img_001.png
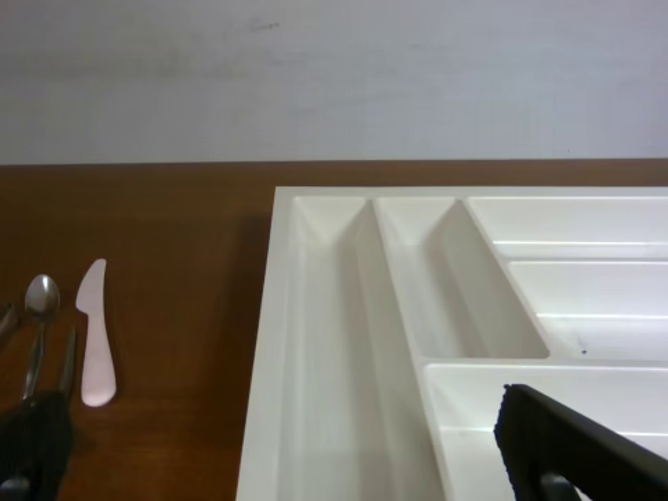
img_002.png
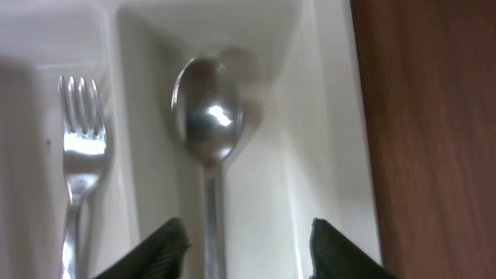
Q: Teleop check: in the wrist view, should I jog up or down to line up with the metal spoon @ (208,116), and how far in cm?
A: up 1.8 cm
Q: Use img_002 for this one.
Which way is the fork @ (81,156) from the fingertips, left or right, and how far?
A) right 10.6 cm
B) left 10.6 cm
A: B
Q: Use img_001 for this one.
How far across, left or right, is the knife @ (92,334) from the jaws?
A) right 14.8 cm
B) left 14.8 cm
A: B
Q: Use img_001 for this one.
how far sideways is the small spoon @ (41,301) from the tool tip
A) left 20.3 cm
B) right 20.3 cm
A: A
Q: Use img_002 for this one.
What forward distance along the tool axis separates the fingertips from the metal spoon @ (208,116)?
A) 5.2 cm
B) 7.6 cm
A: B
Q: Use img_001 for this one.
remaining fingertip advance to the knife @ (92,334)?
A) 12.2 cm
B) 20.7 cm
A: B
